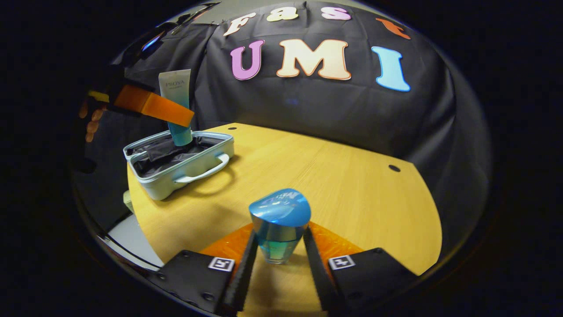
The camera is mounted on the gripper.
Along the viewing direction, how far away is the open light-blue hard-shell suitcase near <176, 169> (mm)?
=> ~256 mm
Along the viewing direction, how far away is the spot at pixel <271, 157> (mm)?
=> ~464 mm
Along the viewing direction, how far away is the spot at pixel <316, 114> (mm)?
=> ~661 mm
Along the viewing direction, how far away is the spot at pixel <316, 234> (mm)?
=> ~111 mm
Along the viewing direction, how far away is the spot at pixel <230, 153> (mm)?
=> ~433 mm
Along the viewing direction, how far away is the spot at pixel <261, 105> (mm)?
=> ~758 mm
